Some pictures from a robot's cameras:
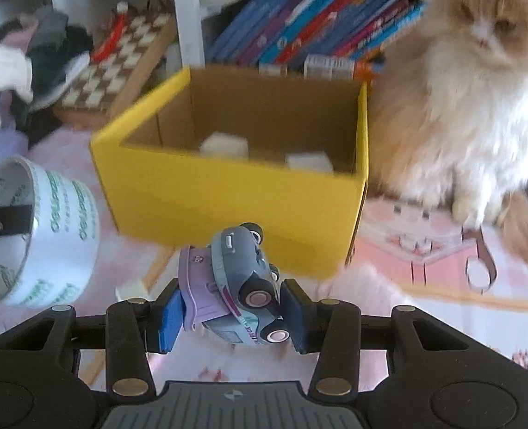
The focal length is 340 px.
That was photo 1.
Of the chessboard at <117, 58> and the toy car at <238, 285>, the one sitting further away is the chessboard.
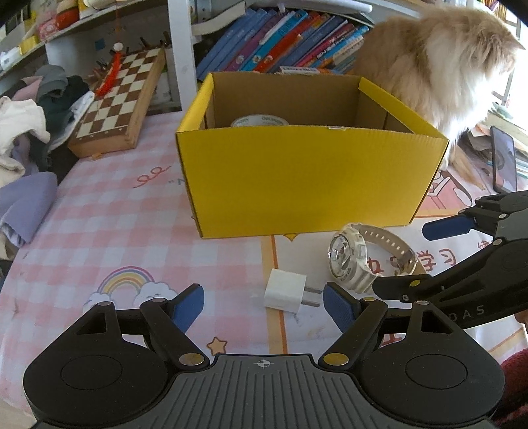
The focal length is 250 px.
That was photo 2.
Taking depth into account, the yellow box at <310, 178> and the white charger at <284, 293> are 95 millimeters apart.
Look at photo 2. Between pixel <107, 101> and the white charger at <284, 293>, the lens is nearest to the white charger at <284, 293>.
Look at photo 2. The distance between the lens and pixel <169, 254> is 230 millimeters.
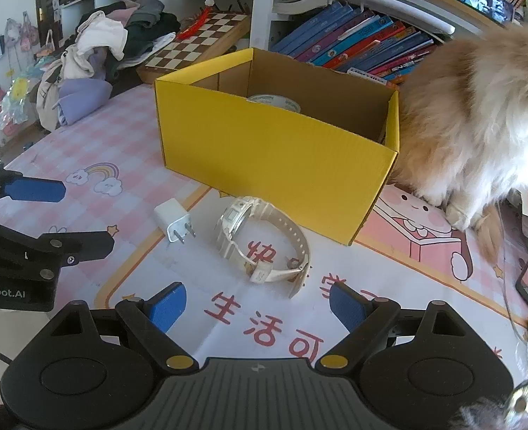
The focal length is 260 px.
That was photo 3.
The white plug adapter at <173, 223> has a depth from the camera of 225 millimeters.
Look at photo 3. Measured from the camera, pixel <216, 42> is 480 millimeters away.
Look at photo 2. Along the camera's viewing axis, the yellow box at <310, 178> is 198 millimeters out.
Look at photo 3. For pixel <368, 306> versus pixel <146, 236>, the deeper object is pixel <146, 236>.
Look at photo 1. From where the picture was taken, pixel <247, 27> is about 599 millimeters away.
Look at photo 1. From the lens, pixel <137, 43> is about 563 millimeters away.
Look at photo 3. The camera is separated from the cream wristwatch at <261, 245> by 249 millimeters.
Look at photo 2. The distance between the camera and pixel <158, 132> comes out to 412 millimeters.
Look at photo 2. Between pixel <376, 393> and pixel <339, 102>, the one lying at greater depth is pixel <339, 102>.
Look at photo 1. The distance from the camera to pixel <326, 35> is 563 millimeters.
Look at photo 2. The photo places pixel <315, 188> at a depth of 209 millimeters.
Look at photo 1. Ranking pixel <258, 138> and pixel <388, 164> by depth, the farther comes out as pixel <258, 138>.
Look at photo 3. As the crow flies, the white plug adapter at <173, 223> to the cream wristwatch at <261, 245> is 84 millimeters.
